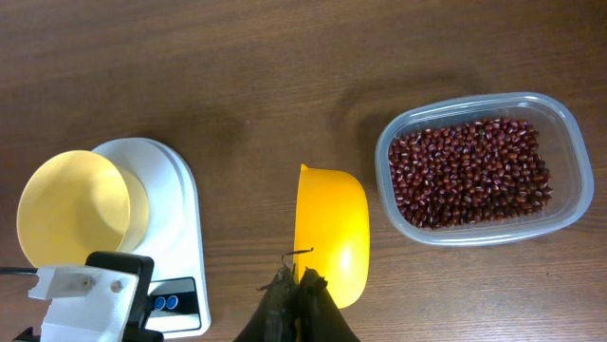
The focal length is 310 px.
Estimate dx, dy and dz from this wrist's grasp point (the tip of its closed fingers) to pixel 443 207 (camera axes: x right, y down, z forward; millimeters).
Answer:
(131, -1, 186)

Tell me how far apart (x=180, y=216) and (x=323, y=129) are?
181mm

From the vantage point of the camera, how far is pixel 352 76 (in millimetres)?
358

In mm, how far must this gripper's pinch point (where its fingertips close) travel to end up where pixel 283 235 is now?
248

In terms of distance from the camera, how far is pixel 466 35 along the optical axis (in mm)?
347

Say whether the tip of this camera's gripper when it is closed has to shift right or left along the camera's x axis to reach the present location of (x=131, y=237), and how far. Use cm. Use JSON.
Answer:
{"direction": "left", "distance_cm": 15.8}

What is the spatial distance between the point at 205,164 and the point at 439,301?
11.56 inches

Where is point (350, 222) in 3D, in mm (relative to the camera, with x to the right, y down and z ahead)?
(19, 20, 120)

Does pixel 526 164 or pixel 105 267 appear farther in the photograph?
pixel 526 164

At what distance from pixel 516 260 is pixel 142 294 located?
34.4 centimetres

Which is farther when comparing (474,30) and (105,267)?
(474,30)

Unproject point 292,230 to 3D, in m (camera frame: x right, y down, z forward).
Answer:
(-0.009, 0.066, 0.339)

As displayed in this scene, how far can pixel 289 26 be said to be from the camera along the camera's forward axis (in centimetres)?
38.0

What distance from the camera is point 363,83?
355 millimetres

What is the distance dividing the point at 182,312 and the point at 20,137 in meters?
0.328

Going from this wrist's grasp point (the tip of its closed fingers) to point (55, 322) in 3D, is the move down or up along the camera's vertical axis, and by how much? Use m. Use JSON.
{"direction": "down", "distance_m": 0.068}

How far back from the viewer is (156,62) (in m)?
0.397

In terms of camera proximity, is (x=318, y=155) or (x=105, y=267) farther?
(x=318, y=155)

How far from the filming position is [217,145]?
1.202 feet

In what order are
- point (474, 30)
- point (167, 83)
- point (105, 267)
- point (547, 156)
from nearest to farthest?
point (105, 267), point (547, 156), point (474, 30), point (167, 83)

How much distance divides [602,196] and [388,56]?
258 mm

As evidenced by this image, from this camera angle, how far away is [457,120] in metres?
0.281

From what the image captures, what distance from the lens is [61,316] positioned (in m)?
0.208

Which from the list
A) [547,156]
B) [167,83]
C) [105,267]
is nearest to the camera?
[105,267]

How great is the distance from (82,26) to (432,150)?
48.5 cm

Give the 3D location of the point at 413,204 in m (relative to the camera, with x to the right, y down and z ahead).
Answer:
(0.103, 0.031, 0.280)

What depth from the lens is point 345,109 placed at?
13.88 inches
